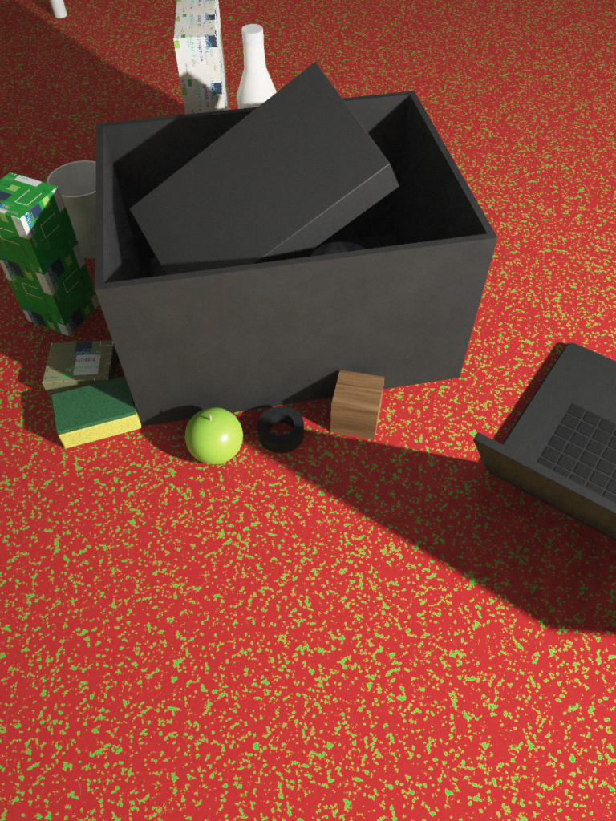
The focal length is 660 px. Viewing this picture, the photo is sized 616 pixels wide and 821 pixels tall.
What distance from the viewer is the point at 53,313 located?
34.20 inches

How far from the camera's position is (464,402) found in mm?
822

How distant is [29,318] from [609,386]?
764mm

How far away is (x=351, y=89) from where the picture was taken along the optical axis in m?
1.290

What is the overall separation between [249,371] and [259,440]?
8.5 cm

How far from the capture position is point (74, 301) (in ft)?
2.885

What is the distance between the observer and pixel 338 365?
2.566ft

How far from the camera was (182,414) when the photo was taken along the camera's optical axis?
2.627 ft

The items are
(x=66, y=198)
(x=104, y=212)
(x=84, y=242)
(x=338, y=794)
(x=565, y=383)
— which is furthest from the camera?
(x=84, y=242)

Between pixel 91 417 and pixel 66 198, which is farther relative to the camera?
pixel 66 198

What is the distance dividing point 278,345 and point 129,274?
23.9 cm

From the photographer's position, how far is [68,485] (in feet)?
2.475

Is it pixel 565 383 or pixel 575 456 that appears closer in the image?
pixel 575 456

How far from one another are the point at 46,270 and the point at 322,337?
0.353 metres

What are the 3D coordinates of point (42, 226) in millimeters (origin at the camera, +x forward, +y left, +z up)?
(780, 311, 216)

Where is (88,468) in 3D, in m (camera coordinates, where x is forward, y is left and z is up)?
(0.768, 0.253, -0.067)

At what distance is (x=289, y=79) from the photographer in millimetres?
1314
